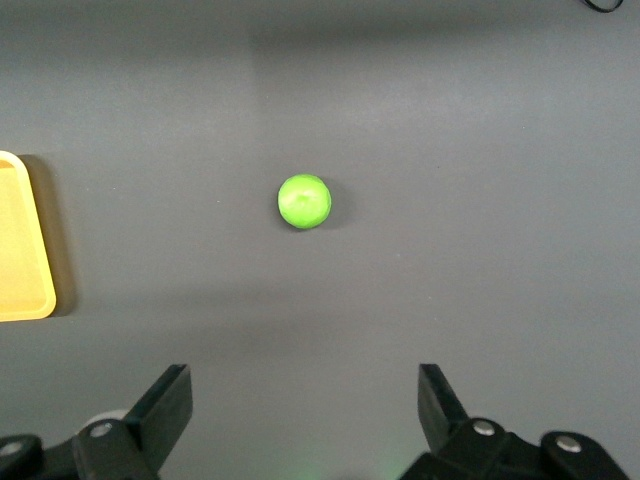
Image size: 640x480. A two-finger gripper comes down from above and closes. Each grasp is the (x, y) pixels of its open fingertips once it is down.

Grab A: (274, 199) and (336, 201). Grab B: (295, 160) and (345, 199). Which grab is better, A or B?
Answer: A

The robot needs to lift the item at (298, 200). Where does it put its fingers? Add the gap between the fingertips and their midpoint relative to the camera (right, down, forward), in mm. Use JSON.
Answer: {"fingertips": [[279, 182], [330, 220]], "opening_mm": 90, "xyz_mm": [-25, -58, 558]}

